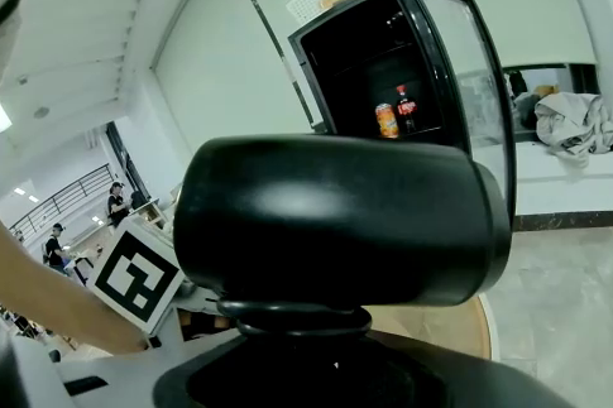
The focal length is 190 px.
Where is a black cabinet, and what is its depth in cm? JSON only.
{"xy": [407, 65], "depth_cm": 45.1}
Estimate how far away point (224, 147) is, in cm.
7.4
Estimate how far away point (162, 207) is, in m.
3.081
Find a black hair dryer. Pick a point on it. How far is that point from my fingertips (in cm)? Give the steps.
Where the fingertips would meet: pixel (290, 321), depth ~ 10.7 cm
Black hair dryer: pixel (333, 222), depth ~ 6.2 cm
Forward = object depth - fingertip depth = 6.2 - 10.7 = -4.5 cm
Right of the fingertips ~ 1.7 cm
Down from the fingertips ~ -5.6 cm
Straight-line distance = sqrt(forward**2 + right**2 + down**2) = sqrt((-4.5)**2 + 1.7**2 + (-5.6)**2) = 7.4 cm
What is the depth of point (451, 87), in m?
0.319
